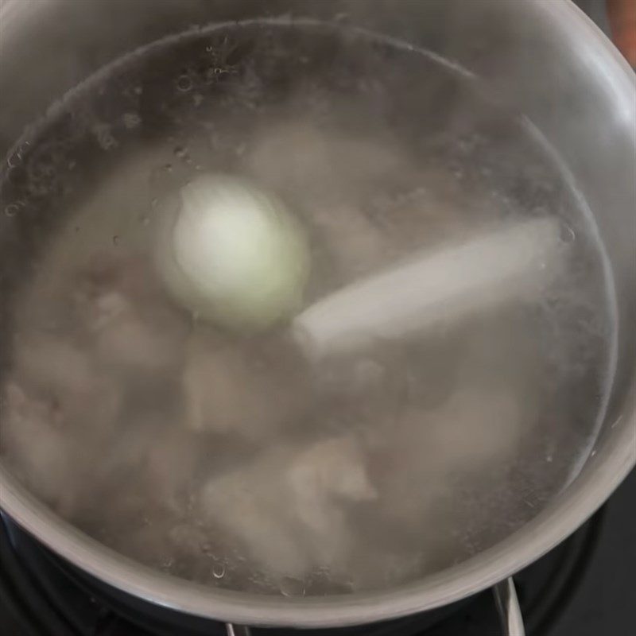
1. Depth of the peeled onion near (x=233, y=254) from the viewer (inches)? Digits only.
22.8
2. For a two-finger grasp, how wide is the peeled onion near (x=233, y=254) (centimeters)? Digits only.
7.7
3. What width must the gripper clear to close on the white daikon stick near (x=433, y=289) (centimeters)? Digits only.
3.5
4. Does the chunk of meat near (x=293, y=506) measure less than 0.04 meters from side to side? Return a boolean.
False
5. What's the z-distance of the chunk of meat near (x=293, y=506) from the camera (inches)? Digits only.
21.5
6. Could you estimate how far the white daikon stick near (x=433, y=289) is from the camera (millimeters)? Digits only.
595
